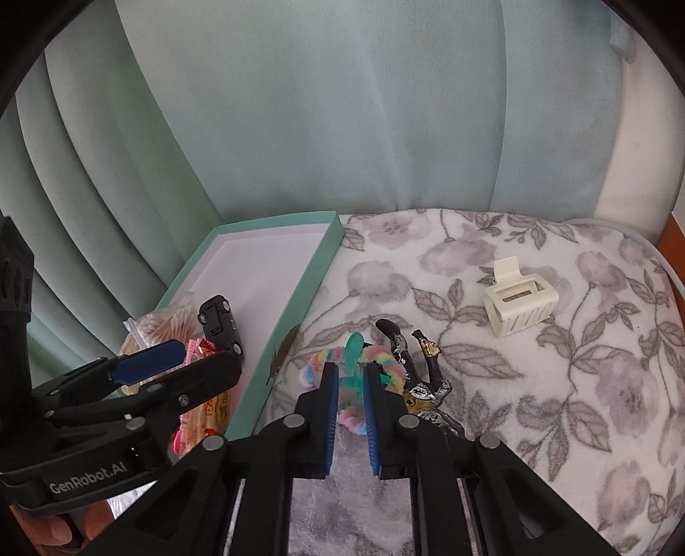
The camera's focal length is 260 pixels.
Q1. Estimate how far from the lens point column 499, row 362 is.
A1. Close to 158 millimeters.

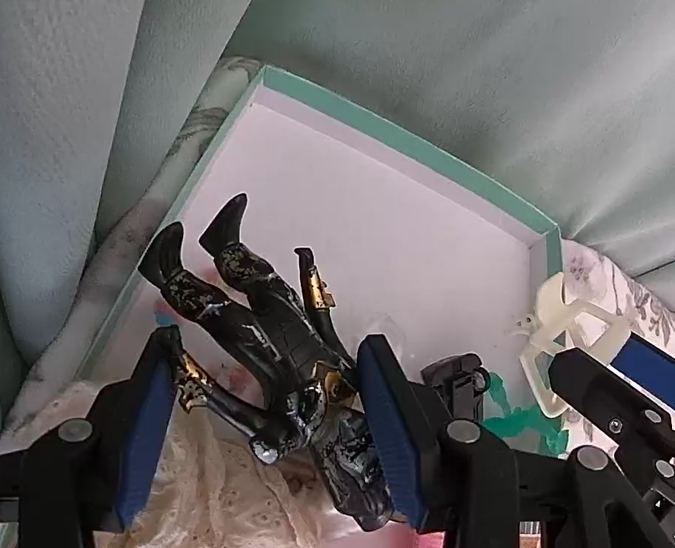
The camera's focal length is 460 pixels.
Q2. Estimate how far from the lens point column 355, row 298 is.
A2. Close to 240 millimeters.

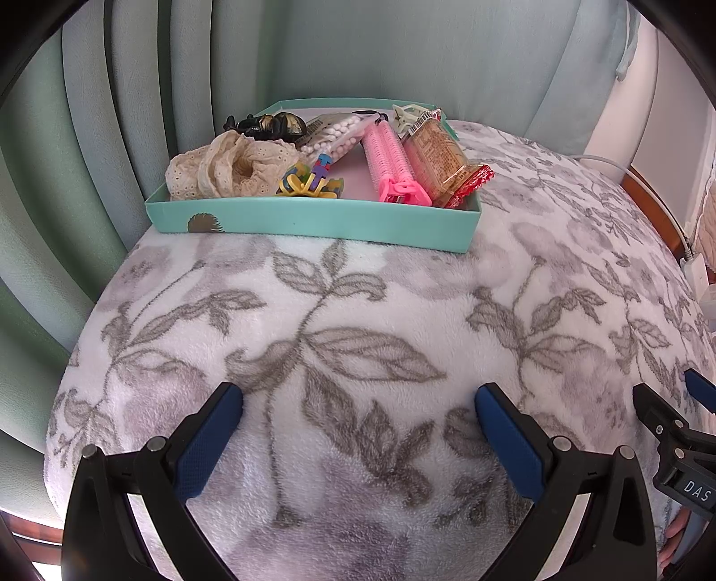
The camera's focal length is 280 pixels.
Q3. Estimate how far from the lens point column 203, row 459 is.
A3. Close to 67 millimeters.

